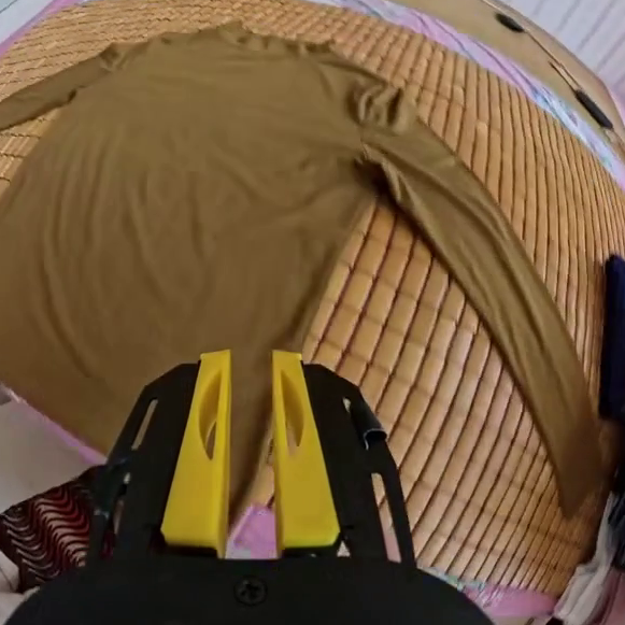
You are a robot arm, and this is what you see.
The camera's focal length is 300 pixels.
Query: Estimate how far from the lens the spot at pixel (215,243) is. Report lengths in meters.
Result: About 0.303 m from the camera.
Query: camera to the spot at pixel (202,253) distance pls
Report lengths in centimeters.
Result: 29.7 cm from the camera.
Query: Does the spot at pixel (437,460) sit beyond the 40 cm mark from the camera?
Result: nope
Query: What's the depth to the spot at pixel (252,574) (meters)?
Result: Looks like 0.040 m.
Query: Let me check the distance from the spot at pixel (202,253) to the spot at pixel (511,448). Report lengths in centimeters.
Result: About 41.7 cm apart.
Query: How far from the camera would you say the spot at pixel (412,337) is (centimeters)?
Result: About 31.0 cm.
